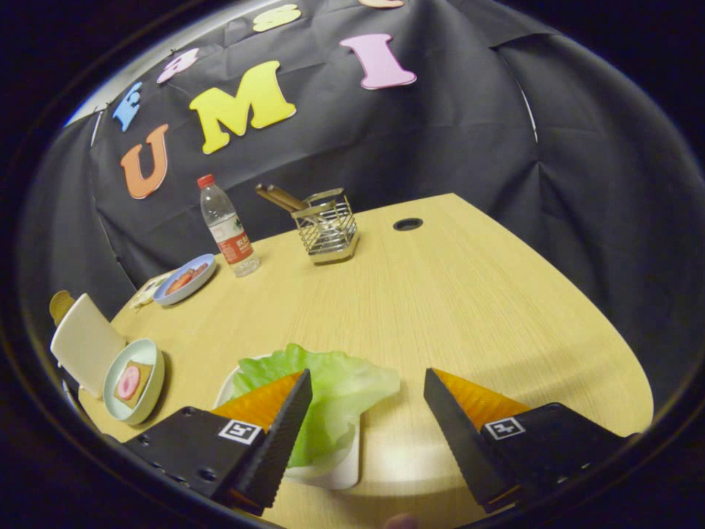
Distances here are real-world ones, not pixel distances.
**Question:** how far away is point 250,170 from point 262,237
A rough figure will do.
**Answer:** 269 millimetres

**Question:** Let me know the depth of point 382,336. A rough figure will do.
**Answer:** 214 millimetres

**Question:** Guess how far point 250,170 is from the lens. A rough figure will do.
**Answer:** 659 millimetres

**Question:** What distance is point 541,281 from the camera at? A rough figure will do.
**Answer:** 198 millimetres

